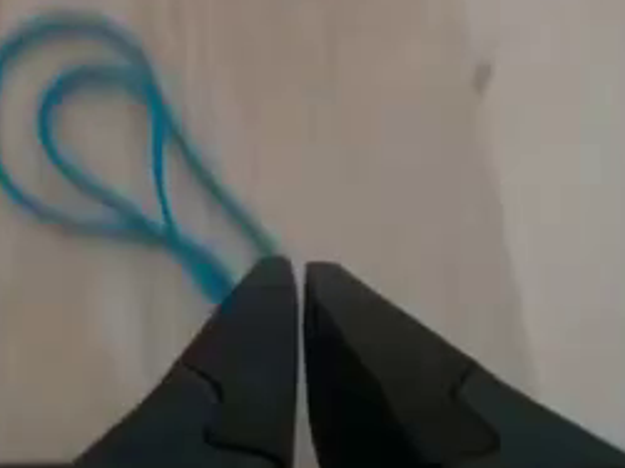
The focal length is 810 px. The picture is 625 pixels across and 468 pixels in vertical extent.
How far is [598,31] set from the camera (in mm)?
163

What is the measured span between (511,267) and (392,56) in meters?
0.046

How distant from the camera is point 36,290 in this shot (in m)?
0.142

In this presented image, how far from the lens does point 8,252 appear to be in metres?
0.144

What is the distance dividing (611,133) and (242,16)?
0.074m

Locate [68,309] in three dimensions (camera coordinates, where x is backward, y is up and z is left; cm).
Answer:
(-14.2, -1.3, 4.4)

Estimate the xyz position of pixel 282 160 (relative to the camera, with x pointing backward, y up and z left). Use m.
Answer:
(-0.152, 0.014, 0.006)

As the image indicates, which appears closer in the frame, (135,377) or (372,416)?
(372,416)

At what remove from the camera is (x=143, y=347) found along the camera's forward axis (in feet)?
0.463

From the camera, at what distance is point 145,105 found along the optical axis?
153mm

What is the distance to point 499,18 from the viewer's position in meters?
0.163

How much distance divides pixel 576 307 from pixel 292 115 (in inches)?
2.41

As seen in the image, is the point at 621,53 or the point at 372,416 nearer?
the point at 372,416

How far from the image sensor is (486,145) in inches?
6.12

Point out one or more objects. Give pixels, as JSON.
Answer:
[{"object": "blue rubber band", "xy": [78, 150]}]

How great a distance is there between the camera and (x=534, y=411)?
7.2 centimetres

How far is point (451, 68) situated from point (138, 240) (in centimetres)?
6.9

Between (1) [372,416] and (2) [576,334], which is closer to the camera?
(1) [372,416]
